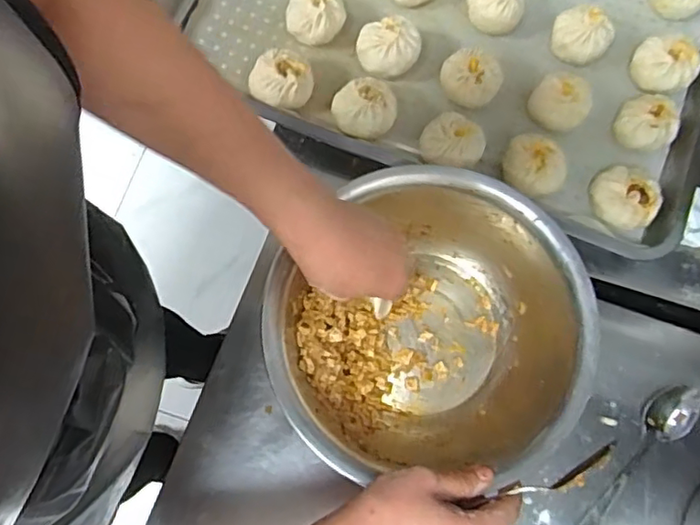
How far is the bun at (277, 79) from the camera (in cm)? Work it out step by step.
Endpoints: (247, 80), (314, 80)
Actual span ≈ 7.0 cm
Span in the image = 314 − 247 = 67 px
Focal length ≈ 590 px
Depth = focal length × actual span ÷ span in the image = 590 × 7.0 ÷ 67 = 61.6 cm
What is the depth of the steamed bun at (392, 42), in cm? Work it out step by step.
Endpoints: (355, 47), (421, 47)
Actual span ≈ 7.1 cm
Span in the image = 421 − 355 = 66 px
Depth = focal length × actual span ÷ span in the image = 590 × 7.1 ÷ 66 = 63.5 cm
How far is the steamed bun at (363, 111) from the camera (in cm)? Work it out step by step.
Endpoints: (330, 109), (397, 108)
Actual span ≈ 6.9 cm
Span in the image = √((397 − 330)² + (109 − 108)²) = 67 px
Depth = focal length × actual span ÷ span in the image = 590 × 6.9 ÷ 67 = 60.8 cm
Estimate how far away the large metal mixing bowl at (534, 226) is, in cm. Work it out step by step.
Endpoints: (261, 327), (599, 327)
Actual span ≈ 30.4 cm
Span in the image = 599 − 261 = 338 px
Depth = focal length × actual span ÷ span in the image = 590 × 30.4 ÷ 338 = 53.1 cm
